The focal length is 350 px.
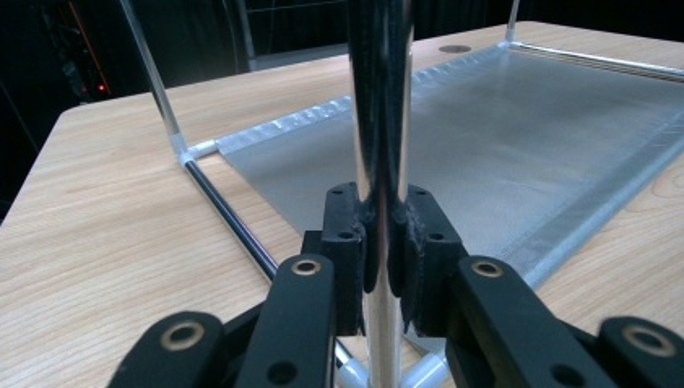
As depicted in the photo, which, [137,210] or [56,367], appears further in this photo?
[137,210]

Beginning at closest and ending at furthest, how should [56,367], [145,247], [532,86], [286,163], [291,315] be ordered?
[291,315]
[56,367]
[145,247]
[286,163]
[532,86]

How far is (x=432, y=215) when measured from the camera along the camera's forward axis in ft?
0.288

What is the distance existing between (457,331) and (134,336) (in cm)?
16.3

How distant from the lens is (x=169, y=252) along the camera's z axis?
0.712 feet

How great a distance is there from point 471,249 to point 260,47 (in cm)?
175.9

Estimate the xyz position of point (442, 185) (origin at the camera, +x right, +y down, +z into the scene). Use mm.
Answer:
(72, -6, 253)

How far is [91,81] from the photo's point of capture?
159.5cm

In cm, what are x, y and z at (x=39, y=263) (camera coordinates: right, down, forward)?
(-18.7, 4.3, 21.7)

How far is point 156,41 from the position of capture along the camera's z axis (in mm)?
1422

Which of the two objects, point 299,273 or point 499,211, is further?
point 499,211

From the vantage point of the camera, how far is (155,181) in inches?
11.34

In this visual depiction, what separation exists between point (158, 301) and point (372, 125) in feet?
0.554

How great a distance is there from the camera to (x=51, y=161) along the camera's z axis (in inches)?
12.97

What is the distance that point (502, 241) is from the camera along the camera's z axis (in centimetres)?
20.4

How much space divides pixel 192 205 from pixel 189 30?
1.541 m

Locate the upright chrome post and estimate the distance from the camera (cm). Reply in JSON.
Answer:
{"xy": [379, 94], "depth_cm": 7.1}

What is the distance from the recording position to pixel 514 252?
19.6cm
